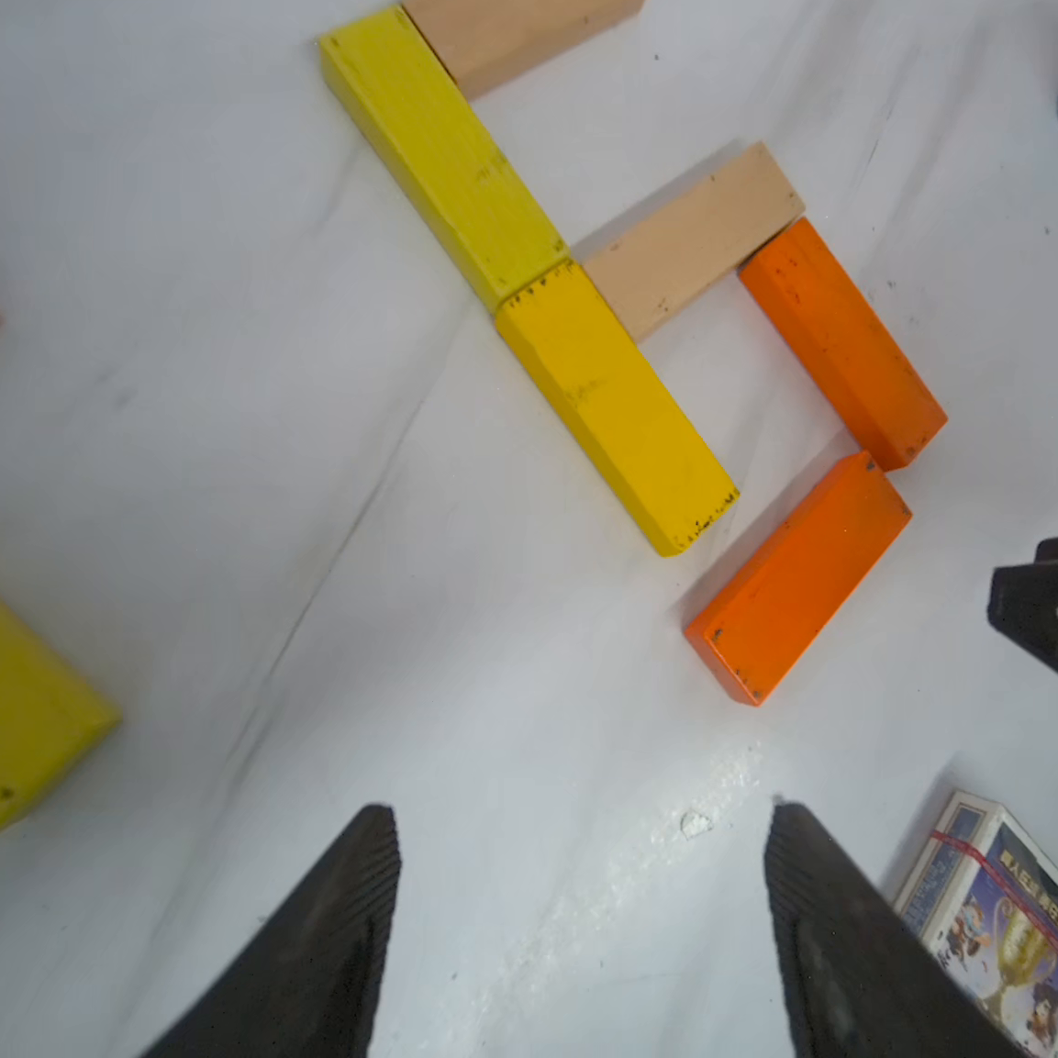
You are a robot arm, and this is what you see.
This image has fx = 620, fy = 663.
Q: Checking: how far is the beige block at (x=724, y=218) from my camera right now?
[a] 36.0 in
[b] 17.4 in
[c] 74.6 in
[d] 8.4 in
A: d
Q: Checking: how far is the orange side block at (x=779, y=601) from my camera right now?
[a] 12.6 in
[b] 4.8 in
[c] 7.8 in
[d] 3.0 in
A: c
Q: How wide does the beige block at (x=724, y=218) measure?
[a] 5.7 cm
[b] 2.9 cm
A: b
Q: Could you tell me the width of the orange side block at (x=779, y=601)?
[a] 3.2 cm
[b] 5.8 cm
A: a
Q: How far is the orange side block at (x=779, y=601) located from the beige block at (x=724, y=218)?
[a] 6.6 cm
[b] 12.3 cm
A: b
